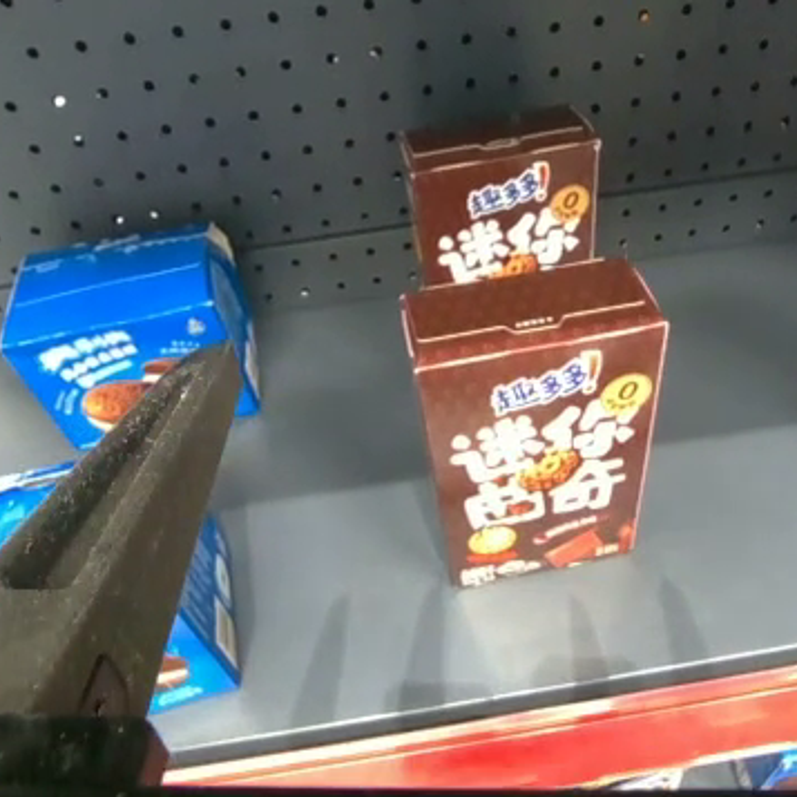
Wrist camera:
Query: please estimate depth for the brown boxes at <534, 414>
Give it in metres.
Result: about 0.295 metres
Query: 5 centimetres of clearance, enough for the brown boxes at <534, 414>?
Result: no
